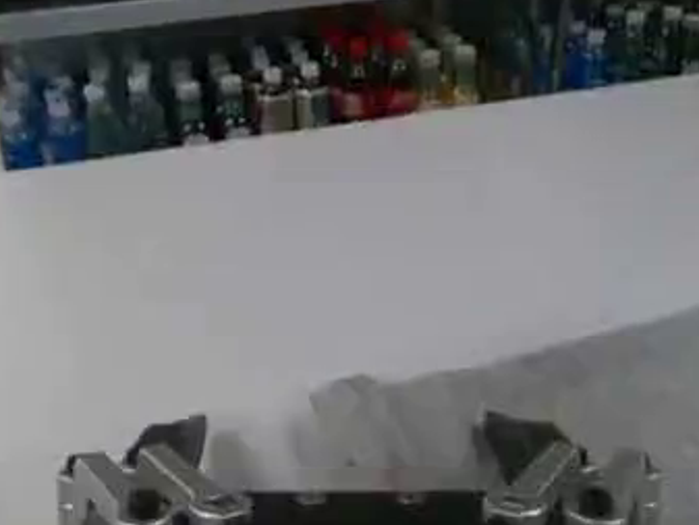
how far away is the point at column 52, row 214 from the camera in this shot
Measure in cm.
Its depth is about 35.4 cm.
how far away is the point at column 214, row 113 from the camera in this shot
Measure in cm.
Its depth is about 119.8 cm.
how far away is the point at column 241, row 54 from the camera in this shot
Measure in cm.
Its depth is about 128.2 cm.
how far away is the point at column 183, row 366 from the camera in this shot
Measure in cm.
Its depth is about 25.8 cm.
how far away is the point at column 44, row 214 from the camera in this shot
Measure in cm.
Its depth is about 35.4 cm.
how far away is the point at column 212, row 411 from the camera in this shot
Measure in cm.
Its depth is about 23.9 cm.
